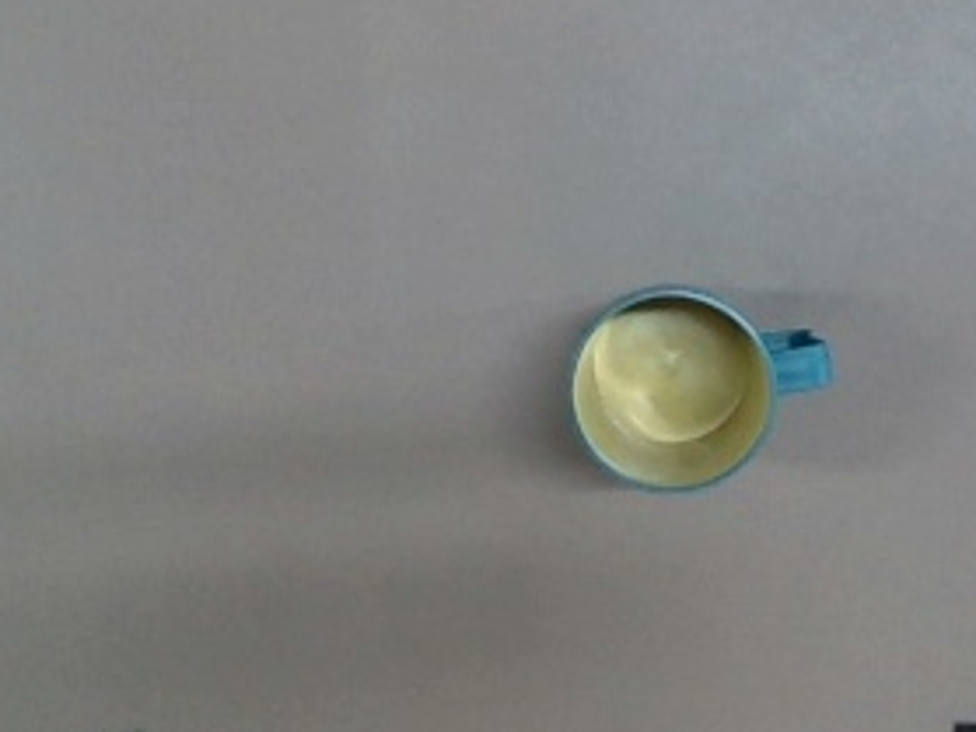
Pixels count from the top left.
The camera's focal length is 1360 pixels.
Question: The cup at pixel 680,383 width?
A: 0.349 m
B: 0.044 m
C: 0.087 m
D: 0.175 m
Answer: C

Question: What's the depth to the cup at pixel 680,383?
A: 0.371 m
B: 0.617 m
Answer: B

